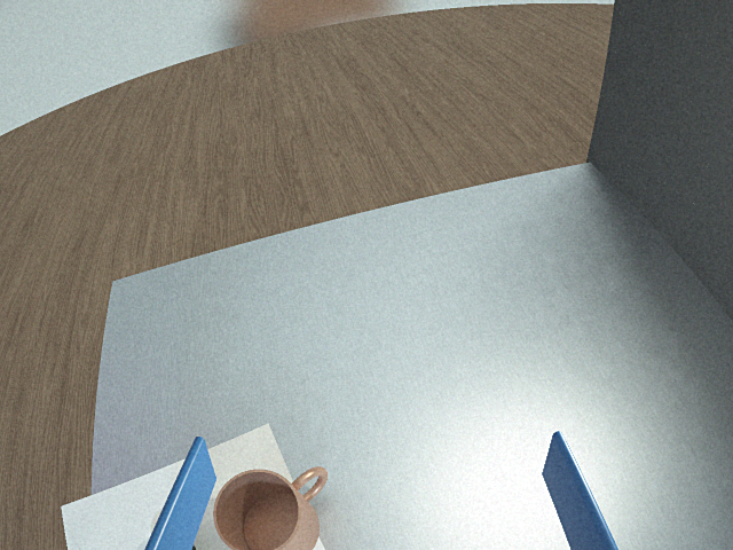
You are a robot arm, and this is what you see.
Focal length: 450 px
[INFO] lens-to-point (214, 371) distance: 23.1 inches
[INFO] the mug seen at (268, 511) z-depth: 17.6 inches
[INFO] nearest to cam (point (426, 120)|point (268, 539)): point (268, 539)
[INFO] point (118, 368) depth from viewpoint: 23.7 inches
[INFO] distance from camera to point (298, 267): 27.7 inches
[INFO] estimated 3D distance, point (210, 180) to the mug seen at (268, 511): 81.9 inches
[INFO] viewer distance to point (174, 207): 83.6 inches
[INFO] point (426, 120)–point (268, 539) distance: 92.3 inches
